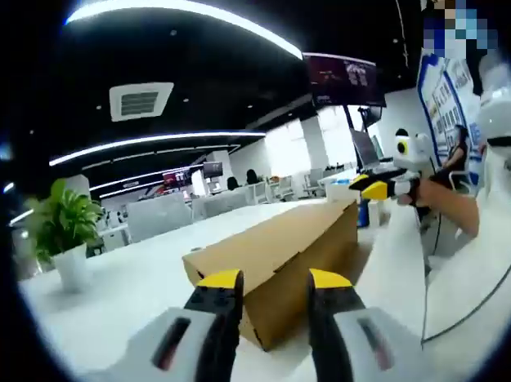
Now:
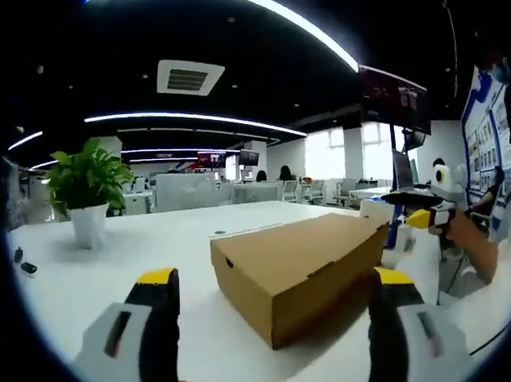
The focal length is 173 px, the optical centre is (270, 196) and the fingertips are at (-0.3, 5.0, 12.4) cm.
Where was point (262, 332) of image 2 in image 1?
[248, 335]
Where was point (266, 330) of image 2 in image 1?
[250, 331]
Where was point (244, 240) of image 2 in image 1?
[213, 249]
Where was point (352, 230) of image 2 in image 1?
[318, 217]
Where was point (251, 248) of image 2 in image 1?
[220, 256]
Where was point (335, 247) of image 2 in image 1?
[302, 237]
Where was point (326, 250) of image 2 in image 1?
[294, 242]
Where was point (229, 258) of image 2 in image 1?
[199, 270]
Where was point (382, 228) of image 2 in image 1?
[348, 208]
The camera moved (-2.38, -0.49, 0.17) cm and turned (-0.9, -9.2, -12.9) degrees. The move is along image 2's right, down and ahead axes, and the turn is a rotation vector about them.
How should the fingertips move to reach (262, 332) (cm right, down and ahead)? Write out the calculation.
Match in image 1: (248, 335)
Lens distortion: too large to triangulate
Depth by eye ~ 14.2 cm
Right of the camera ~ -0.8 cm
Down from the camera ~ 14.6 cm
From the fingertips = (right, down, depth) - fingertips = (-0.8, 14.6, 14.2) - (-0.3, 5.0, 12.4) = (-0.5, 9.6, 1.8) cm
Between the fingers? no
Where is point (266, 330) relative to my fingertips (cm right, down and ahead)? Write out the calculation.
Match in image 1: (250, 331)
Lens distortion: too large to triangulate
Depth by eye ~ 13.4 cm
Right of the camera ~ -0.4 cm
Down from the camera ~ 13.4 cm
From the fingertips = (right, down, depth) - fingertips = (-0.4, 13.4, 13.4) - (-0.3, 5.0, 12.4) = (-0.1, 8.4, 1.0) cm
Between the fingers? no
